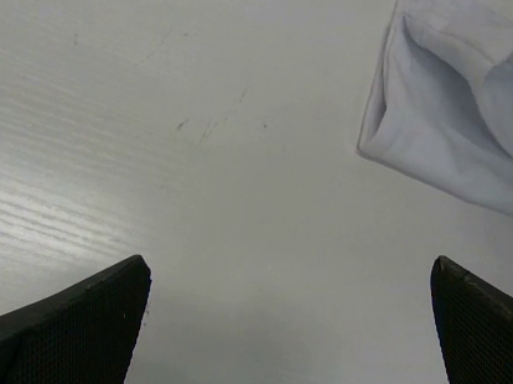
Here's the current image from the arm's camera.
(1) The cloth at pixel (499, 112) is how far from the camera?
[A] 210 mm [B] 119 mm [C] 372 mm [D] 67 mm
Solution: C
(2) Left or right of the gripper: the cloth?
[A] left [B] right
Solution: B
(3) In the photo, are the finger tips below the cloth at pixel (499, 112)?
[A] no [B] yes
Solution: B
